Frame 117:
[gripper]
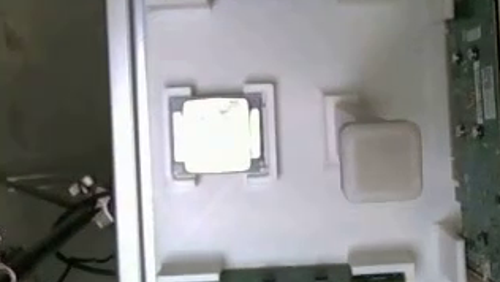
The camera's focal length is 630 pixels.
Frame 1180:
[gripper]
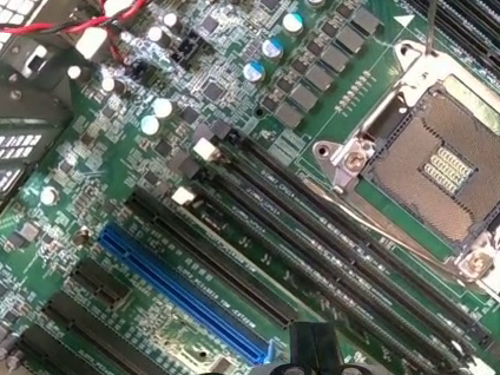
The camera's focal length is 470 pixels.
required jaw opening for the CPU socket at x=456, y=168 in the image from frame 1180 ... 5.9cm
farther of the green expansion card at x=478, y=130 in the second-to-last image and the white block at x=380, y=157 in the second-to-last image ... The green expansion card
